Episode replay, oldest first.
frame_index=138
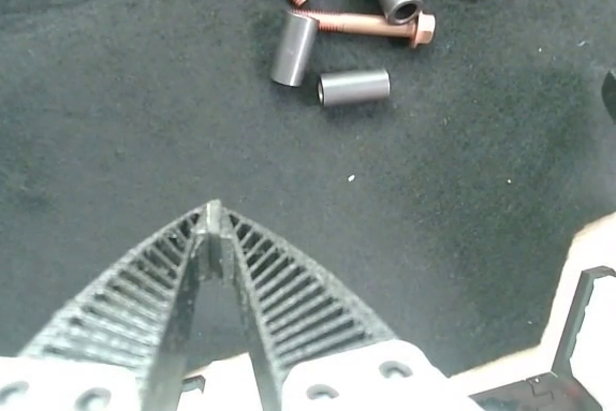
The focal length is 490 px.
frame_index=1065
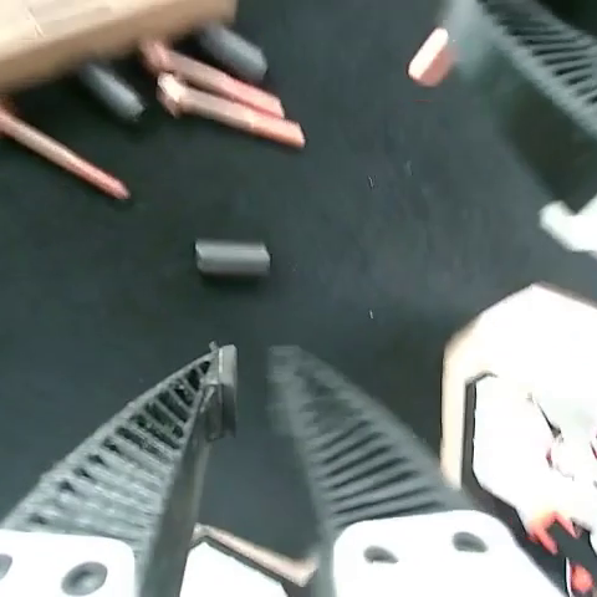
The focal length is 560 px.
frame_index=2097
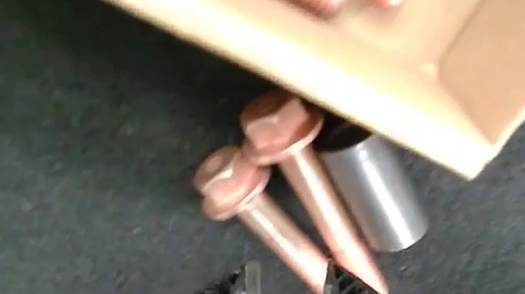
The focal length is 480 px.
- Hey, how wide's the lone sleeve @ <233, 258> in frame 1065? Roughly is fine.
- 2 cm
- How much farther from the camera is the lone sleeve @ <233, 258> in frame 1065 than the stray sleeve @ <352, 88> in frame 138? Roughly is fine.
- 5 cm
